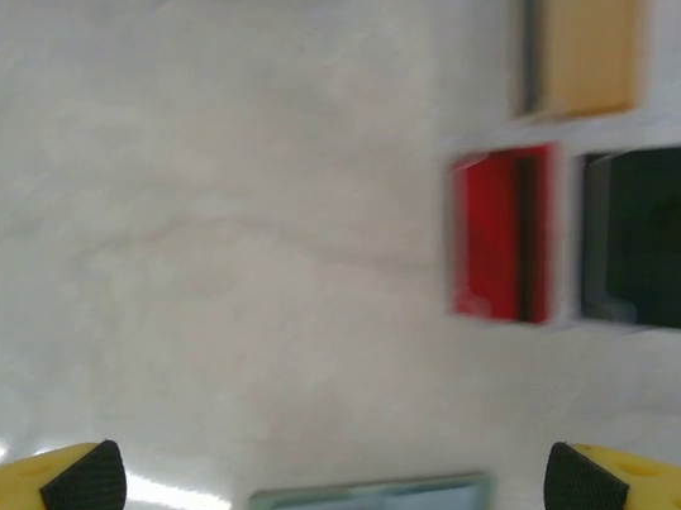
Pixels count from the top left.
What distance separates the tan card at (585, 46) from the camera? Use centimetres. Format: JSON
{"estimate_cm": 22}
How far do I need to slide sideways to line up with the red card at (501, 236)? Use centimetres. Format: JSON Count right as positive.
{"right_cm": 9}
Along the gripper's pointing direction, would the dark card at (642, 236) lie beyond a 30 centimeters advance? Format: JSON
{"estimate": false}
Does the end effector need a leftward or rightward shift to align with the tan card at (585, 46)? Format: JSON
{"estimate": "right"}
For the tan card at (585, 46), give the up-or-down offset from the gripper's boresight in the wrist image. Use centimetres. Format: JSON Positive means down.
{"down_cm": -7}
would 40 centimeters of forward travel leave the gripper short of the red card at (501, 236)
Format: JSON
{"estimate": false}
